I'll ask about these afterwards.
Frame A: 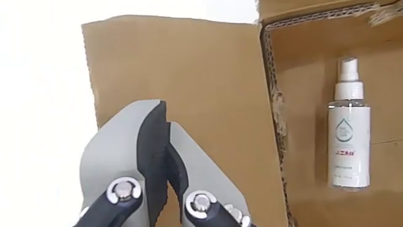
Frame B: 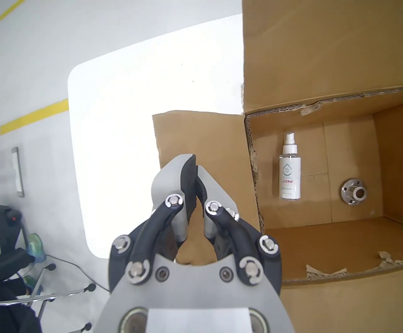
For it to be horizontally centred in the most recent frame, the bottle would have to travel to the left.
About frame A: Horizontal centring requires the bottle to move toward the left.
